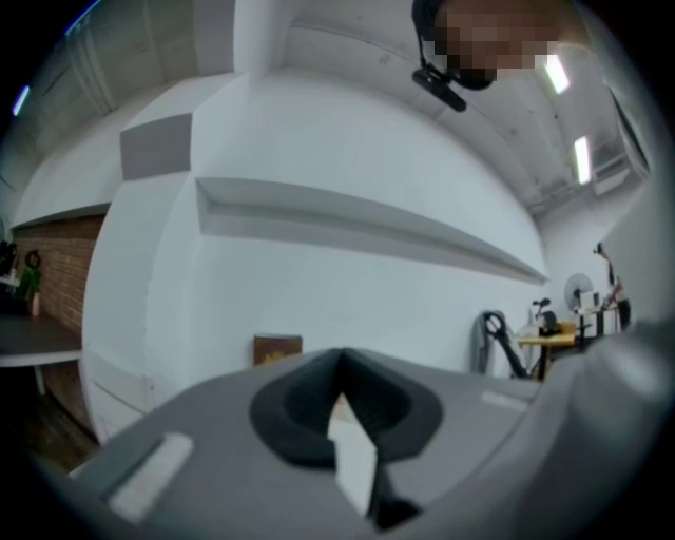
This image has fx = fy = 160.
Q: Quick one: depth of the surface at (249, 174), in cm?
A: Somewhere near 44.5 centimetres.
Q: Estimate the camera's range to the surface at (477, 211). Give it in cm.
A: It's 83.9 centimetres away.
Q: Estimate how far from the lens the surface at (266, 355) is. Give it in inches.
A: Somewhere near 17.1 inches.
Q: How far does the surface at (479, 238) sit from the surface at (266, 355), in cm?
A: The distance is about 120.7 centimetres.
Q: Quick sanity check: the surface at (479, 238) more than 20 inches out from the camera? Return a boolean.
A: True
